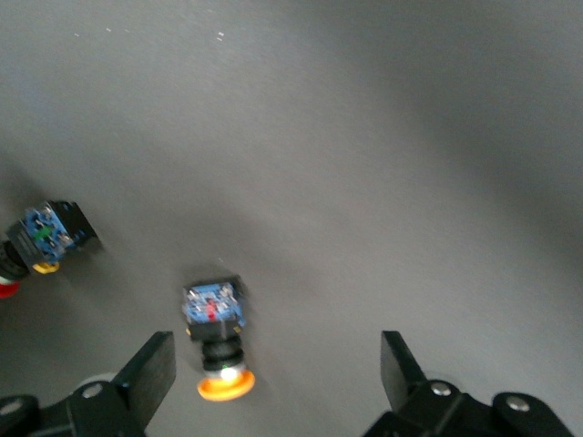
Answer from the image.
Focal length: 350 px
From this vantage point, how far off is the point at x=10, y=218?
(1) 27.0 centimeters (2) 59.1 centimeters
(1)
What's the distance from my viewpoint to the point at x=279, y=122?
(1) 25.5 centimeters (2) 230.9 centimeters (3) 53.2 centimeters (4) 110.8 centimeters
(1)
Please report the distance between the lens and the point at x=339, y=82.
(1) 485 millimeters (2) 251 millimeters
(2)
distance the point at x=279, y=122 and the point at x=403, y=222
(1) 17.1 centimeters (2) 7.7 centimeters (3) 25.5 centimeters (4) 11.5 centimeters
(4)
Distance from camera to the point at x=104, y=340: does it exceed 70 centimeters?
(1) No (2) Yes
(1)
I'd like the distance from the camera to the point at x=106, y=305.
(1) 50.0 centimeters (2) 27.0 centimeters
(2)
